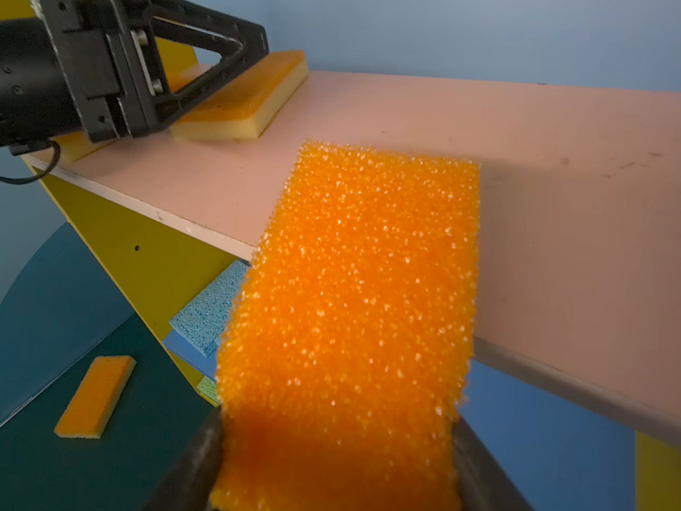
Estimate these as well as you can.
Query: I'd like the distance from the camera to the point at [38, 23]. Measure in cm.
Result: Approximately 16.4 cm.
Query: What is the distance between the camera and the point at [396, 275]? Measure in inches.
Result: Approximately 4.0 in.
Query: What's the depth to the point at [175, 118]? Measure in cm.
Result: Approximately 18.7 cm.
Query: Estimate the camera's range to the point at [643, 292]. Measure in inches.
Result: Approximately 4.9 in.
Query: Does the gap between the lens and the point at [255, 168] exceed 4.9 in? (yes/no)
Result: Yes.
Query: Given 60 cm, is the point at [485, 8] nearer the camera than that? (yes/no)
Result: Yes.
